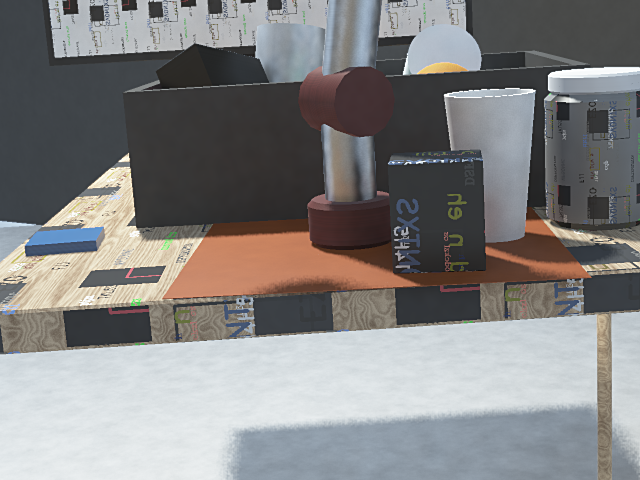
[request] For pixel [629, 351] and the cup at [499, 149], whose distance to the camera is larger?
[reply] pixel [629, 351]
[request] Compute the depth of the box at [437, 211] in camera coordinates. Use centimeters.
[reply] 70.3
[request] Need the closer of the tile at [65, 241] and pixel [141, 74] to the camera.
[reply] tile at [65, 241]
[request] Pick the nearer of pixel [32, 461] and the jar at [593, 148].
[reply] jar at [593, 148]
